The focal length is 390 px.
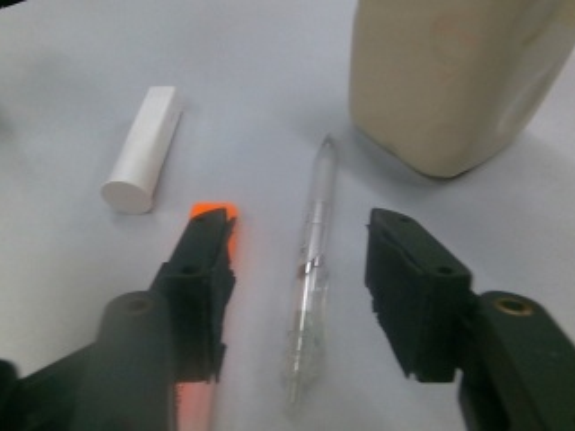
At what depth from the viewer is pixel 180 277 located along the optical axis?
0.238ft

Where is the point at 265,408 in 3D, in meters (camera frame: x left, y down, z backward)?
(0.009, 0.075, -0.151)

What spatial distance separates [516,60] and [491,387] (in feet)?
0.44

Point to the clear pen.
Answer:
[311,270]

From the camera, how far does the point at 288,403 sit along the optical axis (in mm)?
152

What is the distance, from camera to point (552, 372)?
0.06 m

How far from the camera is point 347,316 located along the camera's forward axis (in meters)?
0.17

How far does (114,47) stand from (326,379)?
308 millimetres

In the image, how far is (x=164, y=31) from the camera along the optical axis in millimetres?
328

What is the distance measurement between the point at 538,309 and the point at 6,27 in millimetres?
468

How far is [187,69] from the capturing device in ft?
0.95

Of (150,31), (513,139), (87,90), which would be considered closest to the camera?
(513,139)

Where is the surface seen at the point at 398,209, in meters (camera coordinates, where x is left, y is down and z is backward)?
(-0.056, -0.003, -0.203)

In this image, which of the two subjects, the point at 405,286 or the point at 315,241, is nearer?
the point at 405,286

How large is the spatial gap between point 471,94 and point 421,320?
0.12 meters

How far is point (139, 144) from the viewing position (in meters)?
0.21

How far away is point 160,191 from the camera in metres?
0.22

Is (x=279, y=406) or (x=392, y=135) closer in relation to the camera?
(x=279, y=406)
